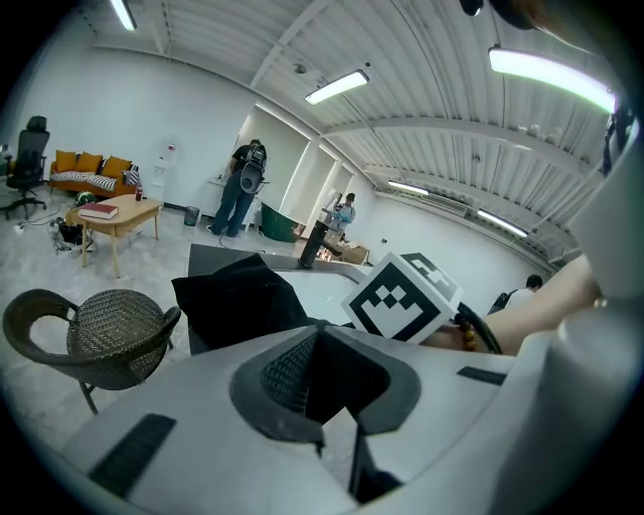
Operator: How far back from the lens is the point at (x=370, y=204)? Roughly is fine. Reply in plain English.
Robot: From the look of it, the point at (x=370, y=204) is 18 feet from the camera.
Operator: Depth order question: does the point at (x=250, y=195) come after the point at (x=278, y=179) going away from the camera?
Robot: Nope
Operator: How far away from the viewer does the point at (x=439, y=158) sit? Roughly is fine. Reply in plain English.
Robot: Looking through the camera, the point at (x=439, y=158) is about 7 feet away.
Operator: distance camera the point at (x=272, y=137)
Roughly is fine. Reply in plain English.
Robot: From the viewpoint of this photo, the point at (x=272, y=137) is 9 feet away.
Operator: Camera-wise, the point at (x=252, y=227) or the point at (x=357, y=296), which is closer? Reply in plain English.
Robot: Looking at the point at (x=252, y=227) and the point at (x=357, y=296), the camera sits closer to the point at (x=357, y=296).
